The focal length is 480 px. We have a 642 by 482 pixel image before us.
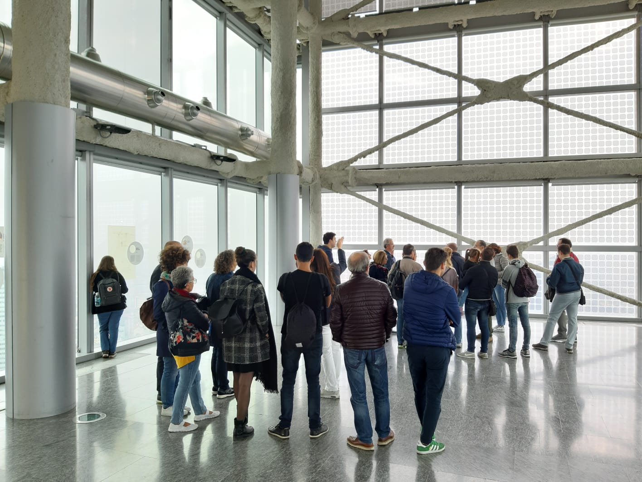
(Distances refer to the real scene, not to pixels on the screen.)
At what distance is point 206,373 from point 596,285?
28.7ft

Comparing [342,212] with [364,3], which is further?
[342,212]

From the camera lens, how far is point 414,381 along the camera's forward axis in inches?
151

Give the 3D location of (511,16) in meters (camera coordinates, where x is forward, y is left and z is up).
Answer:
(11.01, -4.32, 5.10)

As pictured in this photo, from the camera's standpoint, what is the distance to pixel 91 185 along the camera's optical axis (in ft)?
21.9

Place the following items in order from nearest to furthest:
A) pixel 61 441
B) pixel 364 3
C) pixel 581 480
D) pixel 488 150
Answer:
pixel 581 480, pixel 61 441, pixel 364 3, pixel 488 150

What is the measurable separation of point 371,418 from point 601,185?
345 inches

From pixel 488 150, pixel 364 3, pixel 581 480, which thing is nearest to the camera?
pixel 581 480

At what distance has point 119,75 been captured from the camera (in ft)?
19.0

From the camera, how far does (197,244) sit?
9109 mm

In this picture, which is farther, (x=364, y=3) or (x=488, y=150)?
(x=488, y=150)

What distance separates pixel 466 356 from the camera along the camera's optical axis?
6.84 meters

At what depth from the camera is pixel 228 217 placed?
33.9 ft

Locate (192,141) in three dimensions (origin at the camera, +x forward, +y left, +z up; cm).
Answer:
(909, 242, 186)

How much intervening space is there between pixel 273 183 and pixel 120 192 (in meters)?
2.48

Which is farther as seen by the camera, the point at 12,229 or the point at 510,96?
the point at 510,96

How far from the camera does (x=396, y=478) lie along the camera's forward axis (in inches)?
132

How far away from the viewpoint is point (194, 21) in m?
9.12

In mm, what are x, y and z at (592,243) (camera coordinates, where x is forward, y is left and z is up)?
(10664, -5970, -65)

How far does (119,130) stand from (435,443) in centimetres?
486

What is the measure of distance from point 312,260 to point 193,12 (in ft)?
22.6

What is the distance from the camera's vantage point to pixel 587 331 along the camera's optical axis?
357 inches

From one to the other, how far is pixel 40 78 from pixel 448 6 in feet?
26.8
